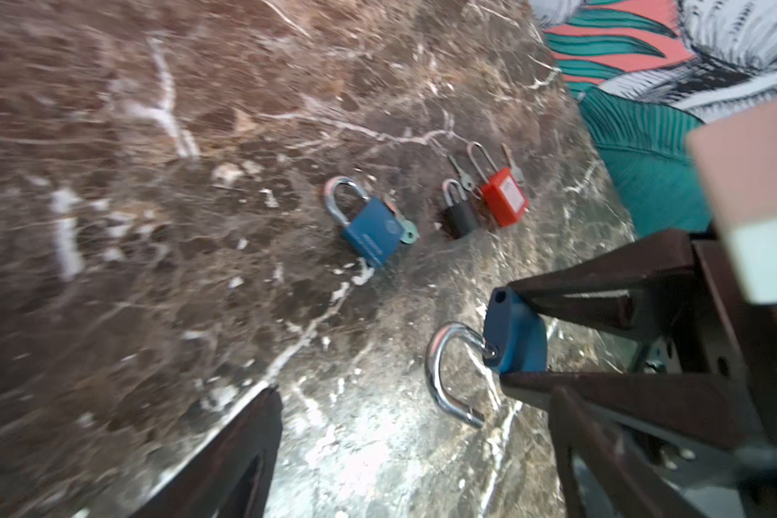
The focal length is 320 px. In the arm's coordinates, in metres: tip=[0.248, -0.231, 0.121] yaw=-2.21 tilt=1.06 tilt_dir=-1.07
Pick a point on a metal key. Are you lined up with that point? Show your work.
Metal key: pixel (409, 229)
Where the gripper would land, going straight down: (286, 399)
Offset right in the image ≈ 0.078 m
Offset up in the image ≈ 0.111 m
Image right, in the arm's axes = (cos(yaw), sin(yaw)) = (cos(-2.21), sin(-2.21)) = (-0.597, -0.803)
Image up, in the arm's axes = (-sin(yaw), cos(yaw)) = (0.803, -0.597)
Move = offset right × image right + offset up × image up = 0.078 × (-0.597, -0.803) + 0.111 × (0.803, -0.597) = (0.043, -0.129) m
Goal = tip + move = (0.248, -0.231) + (0.043, -0.129) = (0.291, -0.360) m
Length of the move = √(0.043² + (-0.129)²) = 0.136 m
Lined up (within 0.02 m)? 0.136 ≥ 0.02, so no
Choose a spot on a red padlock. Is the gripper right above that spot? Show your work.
Red padlock: pixel (503, 195)
Where the gripper would land, going straight down: (286, 399)
Offset right in the image ≈ 0.179 m
Offset up in the image ≈ 0.164 m
Image right, in the arm's axes = (cos(yaw), sin(yaw)) = (cos(-2.21), sin(-2.21)) = (-0.597, -0.803)
Image up, in the arm's axes = (-sin(yaw), cos(yaw)) = (0.803, -0.597)
Move = offset right × image right + offset up × image up = 0.179 × (-0.597, -0.803) + 0.164 × (0.803, -0.597) = (0.025, -0.242) m
Goal = tip + move = (0.248, -0.231) + (0.025, -0.242) = (0.273, -0.473) m
Length of the move = √(0.025² + (-0.242)²) = 0.243 m
Lined up (within 0.02 m)? 0.243 ≥ 0.02, so no
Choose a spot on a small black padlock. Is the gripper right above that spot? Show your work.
Small black padlock: pixel (461, 215)
Where the gripper would land, going straight down: (286, 399)
Offset right in the image ≈ 0.128 m
Offset up in the image ≈ 0.134 m
Image right, in the arm's axes = (cos(yaw), sin(yaw)) = (cos(-2.21), sin(-2.21)) = (-0.597, -0.803)
Image up, in the arm's axes = (-sin(yaw), cos(yaw)) = (0.803, -0.597)
Move = offset right × image right + offset up × image up = 0.128 × (-0.597, -0.803) + 0.134 × (0.803, -0.597) = (0.031, -0.183) m
Goal = tip + move = (0.248, -0.231) + (0.031, -0.183) = (0.279, -0.414) m
Length of the move = √(0.031² + (-0.183)²) = 0.186 m
Lined up (within 0.02 m)? 0.186 ≥ 0.02, so no
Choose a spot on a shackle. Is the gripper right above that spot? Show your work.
Shackle: pixel (336, 181)
Where the gripper would land, going straight down: (286, 399)
Offset right in the image ≈ 0.010 m
Offset up in the image ≈ 0.123 m
Image right, in the arm's axes = (cos(yaw), sin(yaw)) = (cos(-2.21), sin(-2.21)) = (-0.597, -0.803)
Image up, in the arm's axes = (-sin(yaw), cos(yaw)) = (0.803, -0.597)
Move = offset right × image right + offset up × image up = 0.010 × (-0.597, -0.803) + 0.123 × (0.803, -0.597) = (0.093, -0.081) m
Goal = tip + move = (0.248, -0.231) + (0.093, -0.081) = (0.341, -0.312) m
Length of the move = √(0.093² + (-0.081)²) = 0.123 m
Lined up (within 0.02 m)? 0.123 ≥ 0.02, so no
